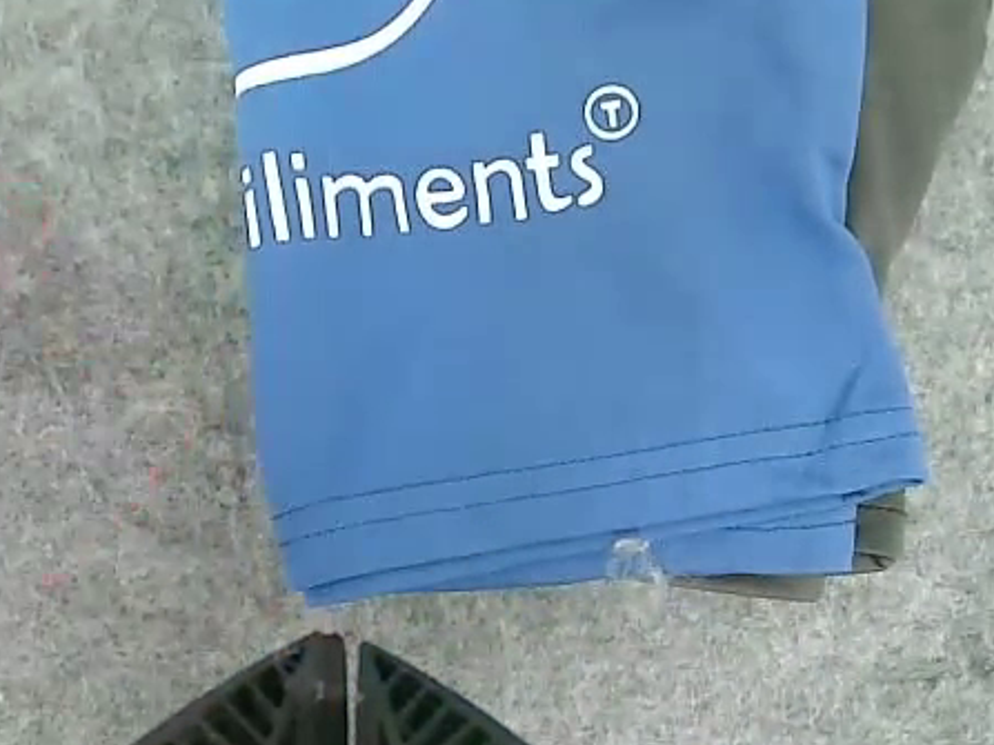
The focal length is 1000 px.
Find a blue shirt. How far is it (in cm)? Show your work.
Position in the image: (543, 261)
Edges: (252, 289), (862, 251)
Size in the image = sqrt((862 - 252)^2 + (289 - 251)^2) = 611 px
Physical size ≈ 14.0 cm
Distance = focal length * physical size / size in the image = 1000 * 14.0 / 611 = 22.9 cm
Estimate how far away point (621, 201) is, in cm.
23.1
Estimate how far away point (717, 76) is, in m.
0.230
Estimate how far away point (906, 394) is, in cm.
23.2
